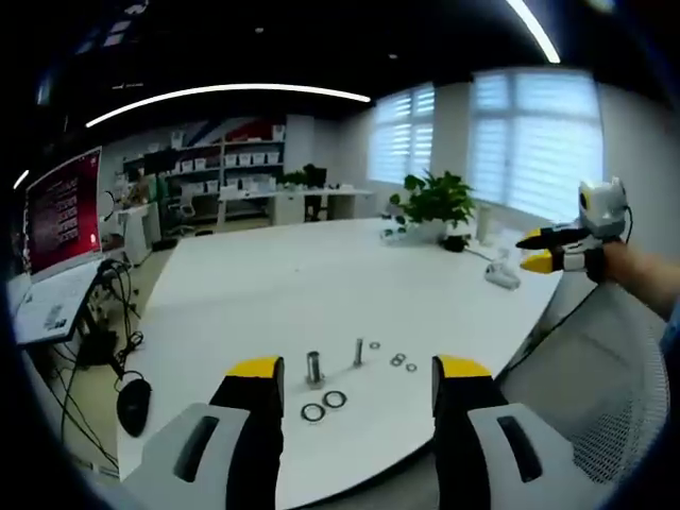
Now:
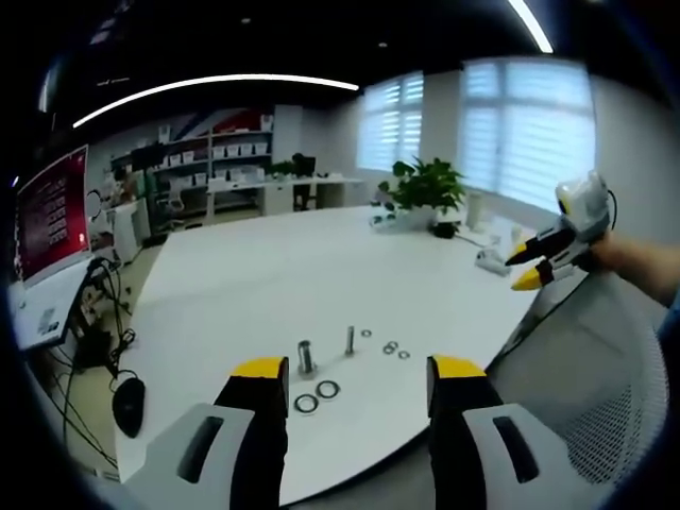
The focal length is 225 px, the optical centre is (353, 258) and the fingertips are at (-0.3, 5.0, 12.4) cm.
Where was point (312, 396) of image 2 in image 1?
[318, 405]
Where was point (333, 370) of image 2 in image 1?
[340, 380]
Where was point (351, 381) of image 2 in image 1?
[358, 392]
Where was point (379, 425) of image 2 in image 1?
[385, 435]
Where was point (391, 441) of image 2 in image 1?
[397, 449]
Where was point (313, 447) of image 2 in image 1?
[319, 455]
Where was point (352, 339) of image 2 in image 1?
[360, 351]
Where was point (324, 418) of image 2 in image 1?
[331, 427]
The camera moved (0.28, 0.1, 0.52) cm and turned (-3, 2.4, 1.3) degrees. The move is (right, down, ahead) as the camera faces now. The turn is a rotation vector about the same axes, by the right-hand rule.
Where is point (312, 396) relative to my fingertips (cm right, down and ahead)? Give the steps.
In image 1: (318, 405)
Lens distortion: too large to triangulate
Depth ≈ 27.9 cm
Right of the camera ≈ -6.0 cm
Down from the camera ≈ 20.0 cm
Offset = (right, down, depth) - fingertips = (-6.0, 20.0, 27.9) - (-0.3, 5.0, 12.4) = (-5.7, 15.0, 15.5) cm
Between the fingers? no
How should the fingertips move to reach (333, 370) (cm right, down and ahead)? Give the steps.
In image 1: (340, 380)
Lens distortion: too large to triangulate
Depth ≈ 33.0 cm
Right of the camera ≈ -3.3 cm
Down from the camera ≈ 18.0 cm
Offset = (right, down, depth) - fingertips = (-3.3, 18.0, 33.0) - (-0.3, 5.0, 12.4) = (-3.0, 13.0, 20.6) cm
Between the fingers? no
